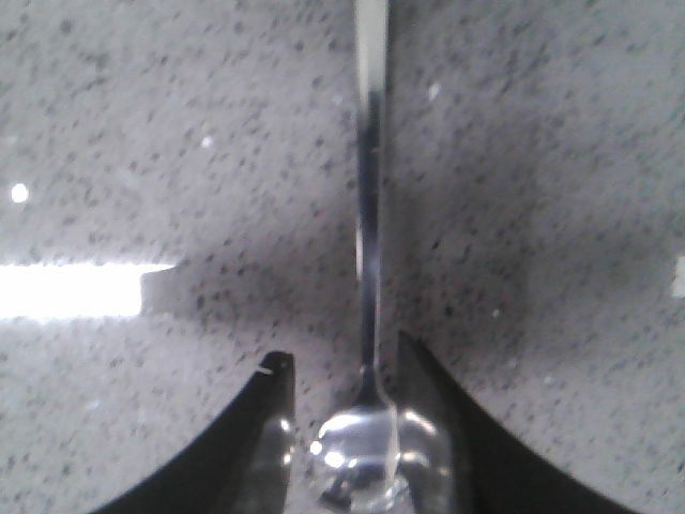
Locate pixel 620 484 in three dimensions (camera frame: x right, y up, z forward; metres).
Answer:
(0.092, -0.079, 0.174)

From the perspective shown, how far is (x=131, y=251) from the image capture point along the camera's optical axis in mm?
147

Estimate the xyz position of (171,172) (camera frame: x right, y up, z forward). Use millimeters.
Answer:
(-46, 19, 144)

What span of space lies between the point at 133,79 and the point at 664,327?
0.172m

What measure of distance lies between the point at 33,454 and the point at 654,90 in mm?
208

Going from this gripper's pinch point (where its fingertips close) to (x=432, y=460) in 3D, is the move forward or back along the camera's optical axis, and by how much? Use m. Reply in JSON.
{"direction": "back", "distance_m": 0.032}

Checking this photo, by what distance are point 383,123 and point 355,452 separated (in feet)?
0.322

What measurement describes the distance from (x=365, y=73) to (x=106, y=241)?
3.32 inches

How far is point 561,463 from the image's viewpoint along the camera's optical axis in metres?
0.171

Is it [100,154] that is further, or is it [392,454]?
[392,454]

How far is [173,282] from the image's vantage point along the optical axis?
14.9 cm

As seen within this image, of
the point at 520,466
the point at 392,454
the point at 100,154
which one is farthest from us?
the point at 392,454

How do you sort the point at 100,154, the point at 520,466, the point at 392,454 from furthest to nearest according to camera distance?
the point at 392,454, the point at 100,154, the point at 520,466

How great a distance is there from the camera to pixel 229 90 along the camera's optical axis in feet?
0.465

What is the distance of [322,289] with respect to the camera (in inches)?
6.04

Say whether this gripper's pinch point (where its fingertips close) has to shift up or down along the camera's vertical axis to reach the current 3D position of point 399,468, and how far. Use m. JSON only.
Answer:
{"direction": "down", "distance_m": 0.038}

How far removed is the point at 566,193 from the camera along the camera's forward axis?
155mm

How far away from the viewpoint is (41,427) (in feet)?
0.501

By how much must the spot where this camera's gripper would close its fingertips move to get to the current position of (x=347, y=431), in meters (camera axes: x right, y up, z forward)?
(-0.001, -0.024, 0.044)

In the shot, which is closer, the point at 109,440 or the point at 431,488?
the point at 431,488

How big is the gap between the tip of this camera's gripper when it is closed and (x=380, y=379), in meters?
0.045

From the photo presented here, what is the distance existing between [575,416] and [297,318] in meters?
0.094

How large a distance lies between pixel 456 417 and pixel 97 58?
123 millimetres

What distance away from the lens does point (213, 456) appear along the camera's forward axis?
0.244 feet

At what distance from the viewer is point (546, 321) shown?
0.530 feet

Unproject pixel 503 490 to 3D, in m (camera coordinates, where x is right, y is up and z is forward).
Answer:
(0.020, -0.030, 0.064)
